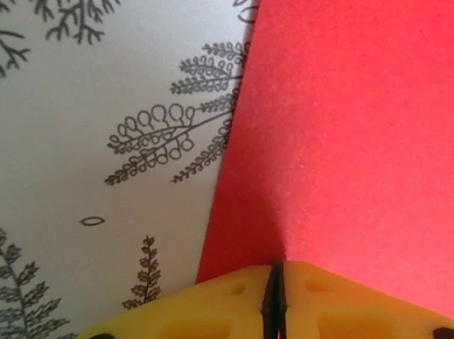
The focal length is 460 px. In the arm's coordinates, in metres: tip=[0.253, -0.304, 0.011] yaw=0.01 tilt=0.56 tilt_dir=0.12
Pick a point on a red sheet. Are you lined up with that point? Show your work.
Red sheet: pixel (393, 98)
Spot straight below the gripper: (273, 282)
Offset right in the image ≈ 0.027 m
Offset up in the image ≈ 0.036 m
Image right, in the arm's axes = (cos(yaw), sin(yaw)) = (cos(0.01), sin(0.01)) = (1.000, 0.010)
Image up, in the arm's axes = (-sin(yaw), cos(yaw)) = (-0.010, 1.000)
Move = offset right * image right + offset up * image up = 0.027 * (1.000, 0.010) + 0.036 * (-0.010, 1.000) = (0.027, 0.036) m
Goal = tip + move = (0.253, -0.304) + (0.027, 0.036) = (0.280, -0.268) m
Distance to move = sqrt(0.027^2 + 0.036^2) = 0.045 m
Lined up (within 0.02 m)? 0.045 >= 0.02, so no
